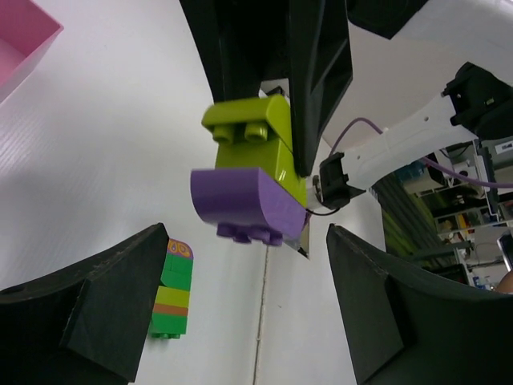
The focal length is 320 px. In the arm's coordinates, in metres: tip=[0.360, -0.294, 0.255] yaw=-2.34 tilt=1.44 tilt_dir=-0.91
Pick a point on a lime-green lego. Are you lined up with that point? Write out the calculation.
Lime-green lego: pixel (252, 130)
Going straight down, the gripper lands at: (245, 231)
Gap right in the picture ~ -0.026 m (as if seen from straight overhead; perspective puts the point's pixel right of the landing spot)
Gap up in the picture ~ 0.029 m
Picture right, in the arm's axes = (cos(yaw), sin(yaw)) = (cos(-2.34), sin(-2.34)) = (-0.696, -0.718)
Picture up, in the arm's axes = (-sin(yaw), cos(yaw)) = (0.718, -0.696)
Move = gap right * picture right + gap up * picture up = -0.026 * (-0.696, -0.718) + 0.029 * (0.718, -0.696) = (0.039, -0.002) m
New position = tip + move = (0.360, -0.294) + (0.039, -0.002) = (0.399, -0.296) m
Length of the move = sqrt(0.039**2 + (-0.002)**2) = 0.039 m
Lined up (within 0.02 m)? 0.039 >= 0.02, so no
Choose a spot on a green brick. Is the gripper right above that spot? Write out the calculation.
Green brick: pixel (180, 265)
Going straight down, the gripper lands at: (245, 231)
Gap right in the picture ~ 0.110 m (as if seen from straight overhead; perspective puts the point's pixel left of the landing spot)
Gap up in the picture ~ 0.053 m (as if seen from straight overhead; perspective puts the point's pixel below the landing spot)
Picture right, in the arm's axes = (cos(yaw), sin(yaw)) = (cos(-2.34), sin(-2.34)) = (-0.696, -0.718)
Picture up, in the arm's axes = (-sin(yaw), cos(yaw)) = (0.718, -0.696)
Move = gap right * picture right + gap up * picture up = 0.110 * (-0.696, -0.718) + 0.053 * (0.718, -0.696) = (-0.039, -0.116) m
New position = tip + move = (0.360, -0.294) + (-0.039, -0.116) = (0.321, -0.410) m
Length of the move = sqrt((-0.039)**2 + (-0.116)**2) = 0.122 m
Lined up (within 0.02 m)? 0.122 >= 0.02, so no
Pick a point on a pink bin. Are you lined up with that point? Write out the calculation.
Pink bin: pixel (29, 31)
Going straight down, the gripper lands at: (245, 231)
Gap right in the picture ~ -0.112 m
Gap up in the picture ~ 0.237 m
Picture right, in the arm's axes = (cos(yaw), sin(yaw)) = (cos(-2.34), sin(-2.34)) = (-0.696, -0.718)
Picture up, in the arm's axes = (-sin(yaw), cos(yaw)) = (0.718, -0.696)
Move = gap right * picture right + gap up * picture up = -0.112 * (-0.696, -0.718) + 0.237 * (0.718, -0.696) = (0.248, -0.085) m
New position = tip + move = (0.360, -0.294) + (0.248, -0.085) = (0.608, -0.379) m
Length of the move = sqrt(0.248**2 + (-0.085)**2) = 0.262 m
Lined up (within 0.02 m)? 0.262 >= 0.02, so no
